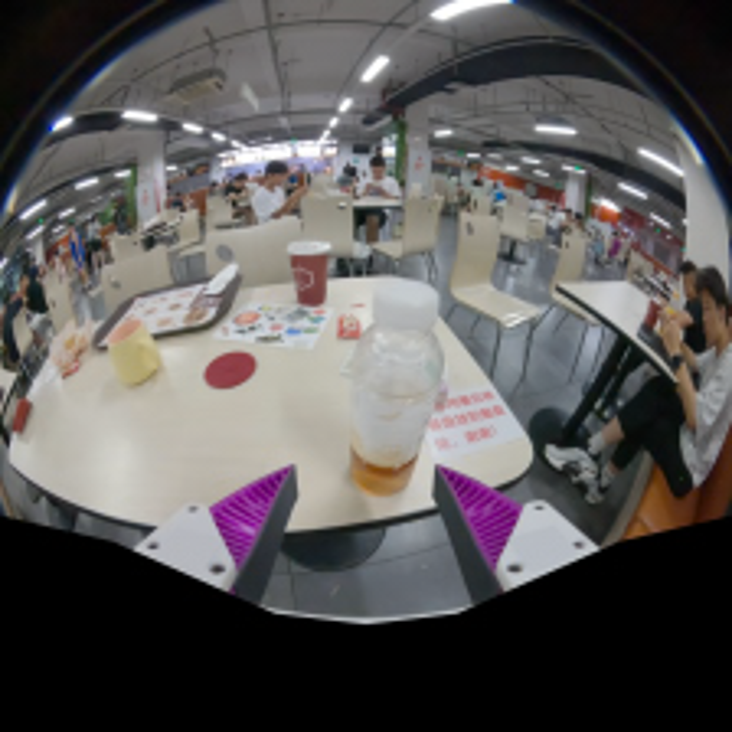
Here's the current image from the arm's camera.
Camera distance of point (223, 249)? Give it in centimeters. Tell me briefly. Answer: The range from the camera to point (223, 249) is 82.3 centimeters.
Depth of point (214, 145) from the viewer? Give it in centimeters. Answer in a sentence. Answer: As far as I can tell, point (214, 145) is 493.3 centimeters from the camera.
Which lies at a shorter distance from the camera: point (521, 580) or point (413, 432)? Answer in a sentence. Answer: Comparing point (521, 580) and point (413, 432), the smaller distance from the camera belongs to point (521, 580).
